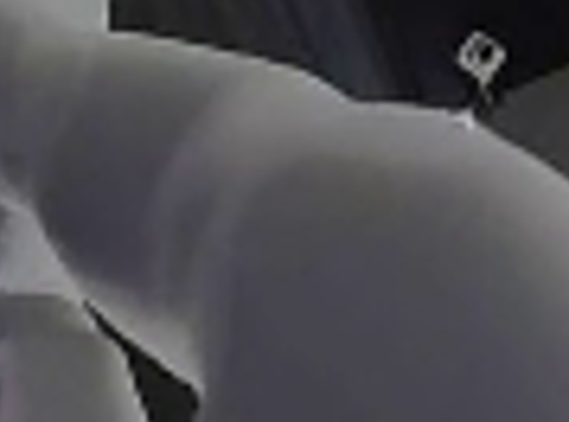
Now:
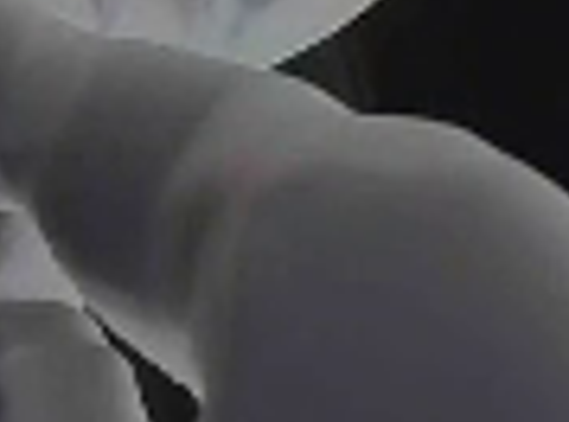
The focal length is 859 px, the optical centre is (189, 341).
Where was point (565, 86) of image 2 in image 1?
out of view
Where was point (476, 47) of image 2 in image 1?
out of view
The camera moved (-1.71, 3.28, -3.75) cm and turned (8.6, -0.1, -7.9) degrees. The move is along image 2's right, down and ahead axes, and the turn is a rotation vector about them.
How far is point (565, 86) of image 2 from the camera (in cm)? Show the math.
Match in image 1: out of view, so can't triangulate
Estimated depth ≈ 286.7 cm
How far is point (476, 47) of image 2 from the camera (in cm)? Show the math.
Match in image 1: out of view, so can't triangulate
Estimated depth ≈ 289.6 cm
